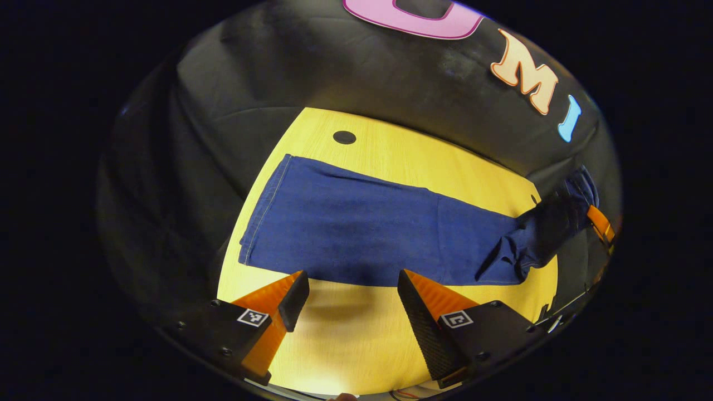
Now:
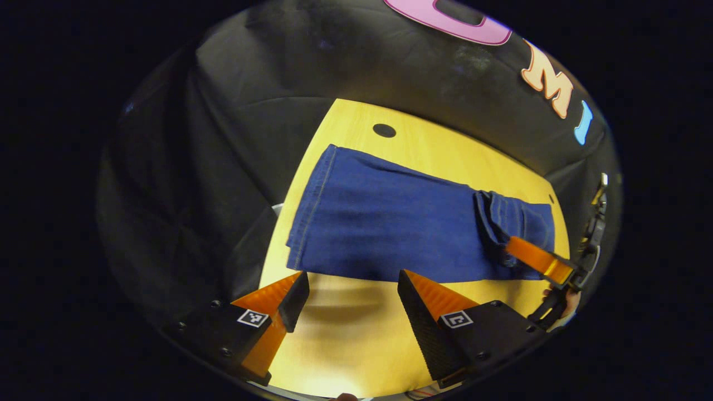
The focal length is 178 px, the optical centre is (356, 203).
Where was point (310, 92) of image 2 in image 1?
[280, 102]
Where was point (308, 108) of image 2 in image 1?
[279, 118]
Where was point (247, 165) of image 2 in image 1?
[227, 172]
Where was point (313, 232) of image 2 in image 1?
[262, 234]
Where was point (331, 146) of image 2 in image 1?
[287, 155]
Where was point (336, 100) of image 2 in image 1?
[304, 109]
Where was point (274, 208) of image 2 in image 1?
hidden
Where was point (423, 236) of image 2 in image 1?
[367, 240]
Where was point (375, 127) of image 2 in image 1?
[336, 134]
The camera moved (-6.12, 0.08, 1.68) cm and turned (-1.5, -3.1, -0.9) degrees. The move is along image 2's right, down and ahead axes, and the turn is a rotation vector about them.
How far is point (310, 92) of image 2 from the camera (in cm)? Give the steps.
Match in image 1: (280, 102)
Lens distortion: too large to triangulate
Depth ≈ 35.3 cm
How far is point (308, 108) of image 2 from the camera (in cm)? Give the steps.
Match in image 1: (279, 118)
Lens distortion: too large to triangulate
Depth ≈ 40.1 cm
